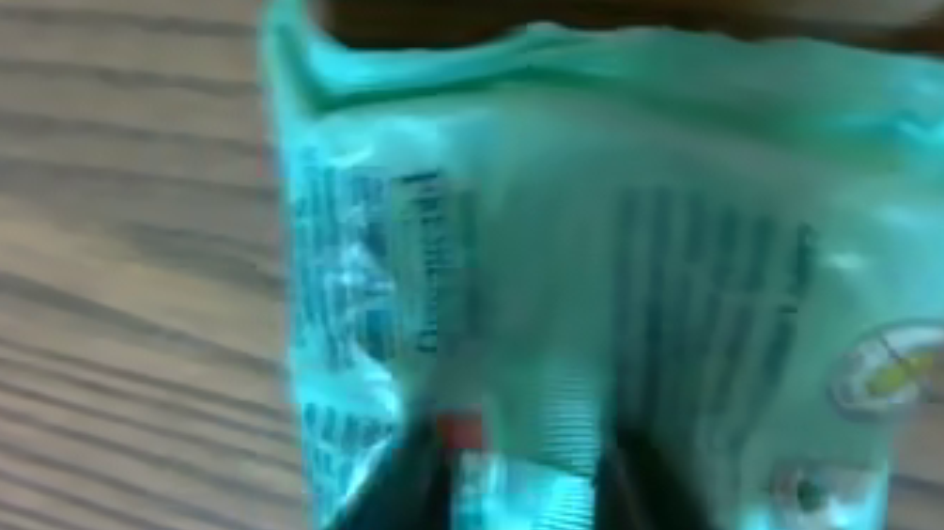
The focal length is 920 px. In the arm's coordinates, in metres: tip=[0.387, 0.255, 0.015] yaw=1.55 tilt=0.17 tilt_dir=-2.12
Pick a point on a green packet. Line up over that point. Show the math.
Green packet: at (643, 226)
Going straight down, the gripper lands at: (517, 475)
Error right in the picture ~ 0.011 m
Error up in the picture ~ 0.027 m
Picture right, in the arm's axes = (cos(yaw), sin(yaw)) = (cos(1.55), sin(1.55)) = (0.021, 1.000)
Picture up, in the arm's axes = (-sin(yaw), cos(yaw)) = (-1.000, 0.021)
Move = error right * picture right + error up * picture up = 0.011 * (0.021, 1.000) + 0.027 * (-1.000, 0.021) = (-0.027, 0.012) m
New position = tip + move = (0.387, 0.255) + (-0.027, 0.012) = (0.360, 0.267) m
Distance to move = sqrt((-0.027)**2 + 0.012**2) = 0.030 m
Lined up before moving (within 0.02 m)? 0.030 >= 0.02, so no
